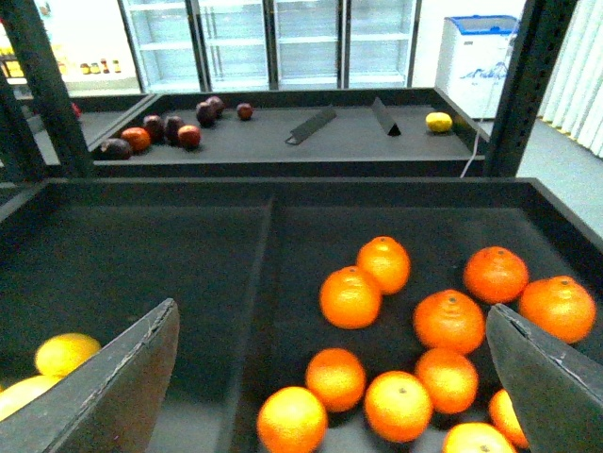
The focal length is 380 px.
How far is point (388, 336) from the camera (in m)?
0.578
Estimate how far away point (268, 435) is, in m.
0.407
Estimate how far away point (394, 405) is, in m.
0.419
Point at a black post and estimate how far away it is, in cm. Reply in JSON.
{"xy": [545, 21], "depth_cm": 68.9}
